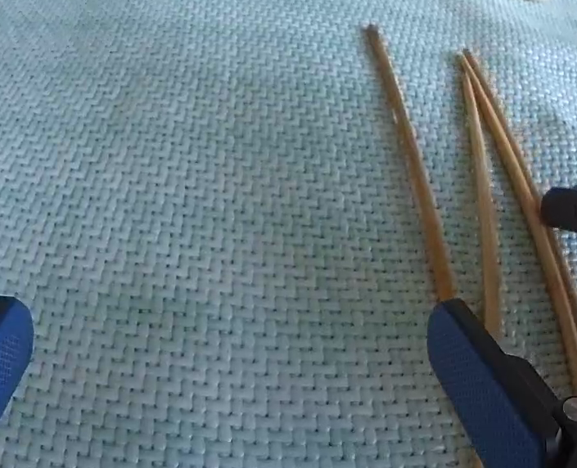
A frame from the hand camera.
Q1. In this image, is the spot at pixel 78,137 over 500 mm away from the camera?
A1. No.

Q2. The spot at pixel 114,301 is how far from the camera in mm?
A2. 168 mm.

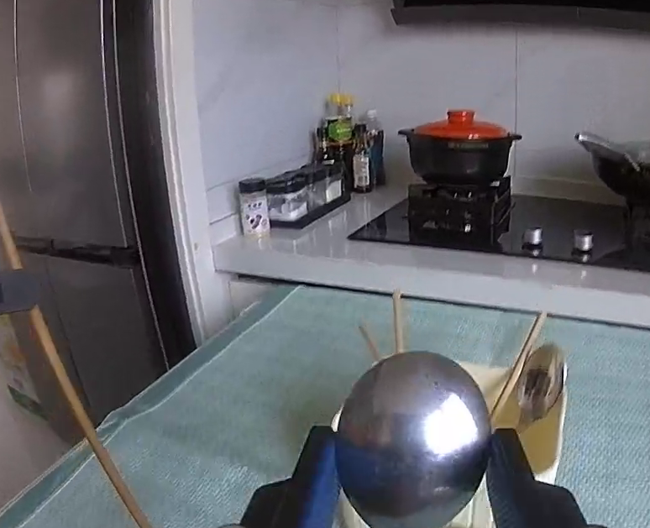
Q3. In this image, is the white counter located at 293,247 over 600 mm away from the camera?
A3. Yes.

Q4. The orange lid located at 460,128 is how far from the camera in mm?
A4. 955 mm.

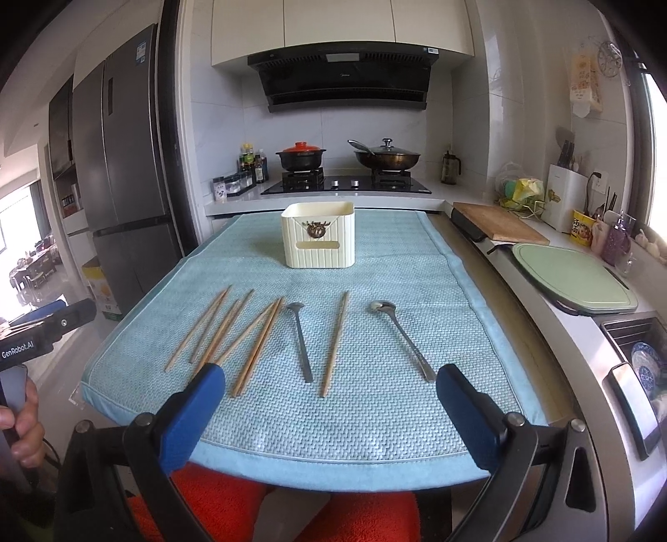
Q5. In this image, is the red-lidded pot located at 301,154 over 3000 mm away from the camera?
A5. No.

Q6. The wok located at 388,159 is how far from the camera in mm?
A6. 1003 mm.

